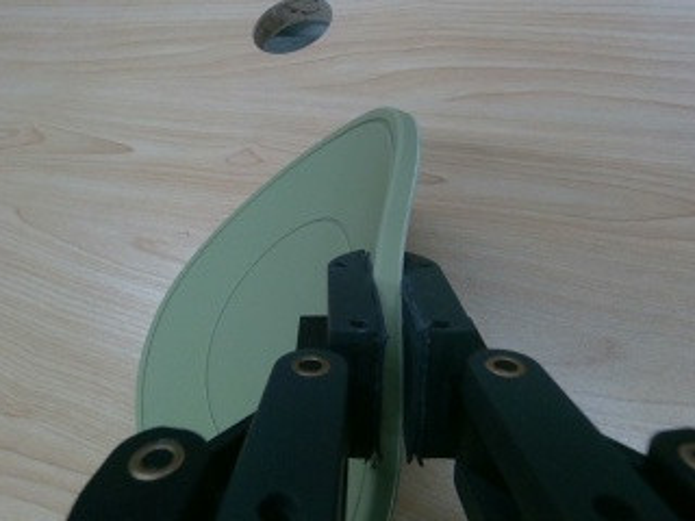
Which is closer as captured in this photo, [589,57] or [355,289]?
[355,289]

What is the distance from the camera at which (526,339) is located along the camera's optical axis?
17.3 centimetres

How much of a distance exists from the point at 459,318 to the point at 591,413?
10.7 cm

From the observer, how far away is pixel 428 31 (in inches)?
9.95

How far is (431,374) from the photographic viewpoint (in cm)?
7.8

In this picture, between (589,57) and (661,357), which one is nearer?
(661,357)

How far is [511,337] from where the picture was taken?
17.4 cm

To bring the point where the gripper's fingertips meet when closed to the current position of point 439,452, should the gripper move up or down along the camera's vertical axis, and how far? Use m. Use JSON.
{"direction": "down", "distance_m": 0.027}

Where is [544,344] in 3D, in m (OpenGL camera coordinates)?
(0.071, -0.030, -0.171)

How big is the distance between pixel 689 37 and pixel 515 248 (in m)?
0.132

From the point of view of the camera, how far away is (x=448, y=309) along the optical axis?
8.4 centimetres

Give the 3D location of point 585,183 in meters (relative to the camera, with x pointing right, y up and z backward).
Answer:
(0.097, 0.032, -0.195)

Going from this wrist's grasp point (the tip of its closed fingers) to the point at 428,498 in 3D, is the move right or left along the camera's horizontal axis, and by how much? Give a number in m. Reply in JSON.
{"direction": "right", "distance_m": 0.021}

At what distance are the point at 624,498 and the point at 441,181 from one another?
173 millimetres

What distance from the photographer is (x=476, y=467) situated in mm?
72

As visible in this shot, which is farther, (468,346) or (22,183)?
(22,183)

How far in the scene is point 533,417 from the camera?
6.1cm

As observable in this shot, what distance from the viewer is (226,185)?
0.237 meters

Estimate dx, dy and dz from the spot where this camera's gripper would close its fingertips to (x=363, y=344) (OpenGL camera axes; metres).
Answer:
(-0.004, -0.007, 0.036)

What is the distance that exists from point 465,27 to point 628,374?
7.35 inches

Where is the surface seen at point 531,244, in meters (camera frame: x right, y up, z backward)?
(0.073, 0.006, -0.189)

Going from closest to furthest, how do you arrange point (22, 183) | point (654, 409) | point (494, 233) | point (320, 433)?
point (320, 433) < point (654, 409) < point (494, 233) < point (22, 183)

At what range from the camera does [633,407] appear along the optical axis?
0.156m

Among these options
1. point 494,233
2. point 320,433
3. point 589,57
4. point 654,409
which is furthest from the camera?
point 589,57

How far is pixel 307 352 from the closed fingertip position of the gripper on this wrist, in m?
0.040

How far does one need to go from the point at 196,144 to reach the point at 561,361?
206 mm

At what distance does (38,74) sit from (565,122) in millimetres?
338
